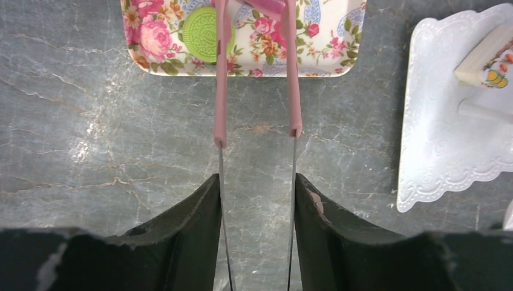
Would someone who claims the cake slice near (483, 69) lies right of the image centre be mistaken? -> no
If this image were projected onto a thin translucent screen, which side of the green round toy biscuit near (200, 39) would the cake slice near (483, 69) seem to be on, right or left, to someone standing behind the screen? -> left
